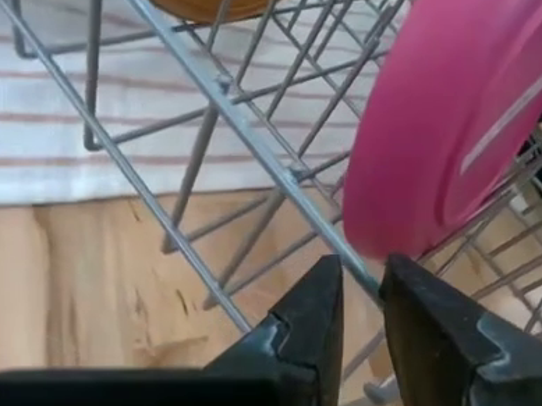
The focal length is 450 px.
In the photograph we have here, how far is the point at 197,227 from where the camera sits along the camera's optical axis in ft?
0.937

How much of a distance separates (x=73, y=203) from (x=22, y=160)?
0.037m

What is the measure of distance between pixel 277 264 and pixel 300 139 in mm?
109

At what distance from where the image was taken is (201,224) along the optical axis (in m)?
0.288

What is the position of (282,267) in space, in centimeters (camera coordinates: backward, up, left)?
(-29.1, -4.1, -0.8)

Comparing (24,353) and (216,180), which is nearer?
(24,353)

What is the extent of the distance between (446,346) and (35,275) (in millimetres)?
227

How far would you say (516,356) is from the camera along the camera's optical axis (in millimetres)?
57

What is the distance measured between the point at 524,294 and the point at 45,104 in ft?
1.224

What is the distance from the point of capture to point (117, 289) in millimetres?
249

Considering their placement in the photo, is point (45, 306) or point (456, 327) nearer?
point (456, 327)

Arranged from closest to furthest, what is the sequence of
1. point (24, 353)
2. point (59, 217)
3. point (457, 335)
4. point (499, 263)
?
1. point (457, 335)
2. point (24, 353)
3. point (59, 217)
4. point (499, 263)

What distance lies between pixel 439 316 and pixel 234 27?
0.368m

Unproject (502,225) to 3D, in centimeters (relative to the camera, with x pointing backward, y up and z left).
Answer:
(-38.9, -2.1, -21.0)

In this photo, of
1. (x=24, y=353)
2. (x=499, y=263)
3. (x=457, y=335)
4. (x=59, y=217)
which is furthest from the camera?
(x=499, y=263)

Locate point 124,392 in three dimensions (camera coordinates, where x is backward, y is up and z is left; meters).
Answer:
(-0.035, -0.014, 0.011)

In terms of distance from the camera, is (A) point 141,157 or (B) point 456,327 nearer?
(B) point 456,327

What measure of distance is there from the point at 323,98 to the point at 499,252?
0.200 metres

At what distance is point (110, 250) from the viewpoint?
259mm

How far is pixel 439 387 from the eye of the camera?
6.6cm

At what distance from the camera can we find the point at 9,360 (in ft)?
0.710

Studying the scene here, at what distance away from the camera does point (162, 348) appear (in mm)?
241

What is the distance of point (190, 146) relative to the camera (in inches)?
12.38
